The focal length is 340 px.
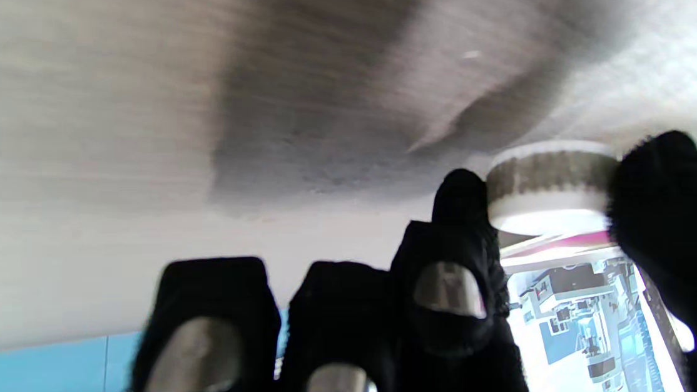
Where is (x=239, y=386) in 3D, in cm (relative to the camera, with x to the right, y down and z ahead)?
(-2.2, 3.8, 6.9)

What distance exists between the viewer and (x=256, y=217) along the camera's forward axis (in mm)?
116

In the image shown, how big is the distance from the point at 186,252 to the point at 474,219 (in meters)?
0.111

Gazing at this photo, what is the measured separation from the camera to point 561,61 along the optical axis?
0.206ft

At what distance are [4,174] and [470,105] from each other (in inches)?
3.70

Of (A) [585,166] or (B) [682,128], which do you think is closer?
(A) [585,166]

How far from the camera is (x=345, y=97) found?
0.063 m

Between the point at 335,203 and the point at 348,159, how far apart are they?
0.102 feet

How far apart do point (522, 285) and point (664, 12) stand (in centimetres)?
83.7

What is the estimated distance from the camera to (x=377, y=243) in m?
0.189

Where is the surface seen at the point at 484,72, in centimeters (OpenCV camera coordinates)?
(2.5, -2.3, 6.2)

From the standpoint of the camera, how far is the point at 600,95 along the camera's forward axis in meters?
0.077

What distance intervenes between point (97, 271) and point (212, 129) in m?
0.119

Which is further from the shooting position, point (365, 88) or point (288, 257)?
point (288, 257)

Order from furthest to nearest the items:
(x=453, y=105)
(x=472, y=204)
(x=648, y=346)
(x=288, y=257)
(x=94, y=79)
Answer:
(x=648, y=346), (x=288, y=257), (x=472, y=204), (x=453, y=105), (x=94, y=79)

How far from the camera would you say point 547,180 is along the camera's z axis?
88 millimetres

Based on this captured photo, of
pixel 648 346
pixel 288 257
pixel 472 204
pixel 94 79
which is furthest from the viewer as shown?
pixel 648 346

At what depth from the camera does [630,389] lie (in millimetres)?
847

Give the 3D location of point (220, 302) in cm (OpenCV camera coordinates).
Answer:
(-2.8, 2.3, 7.7)

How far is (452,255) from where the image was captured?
8.0 cm

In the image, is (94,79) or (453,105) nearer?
(94,79)

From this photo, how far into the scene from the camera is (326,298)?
79 millimetres
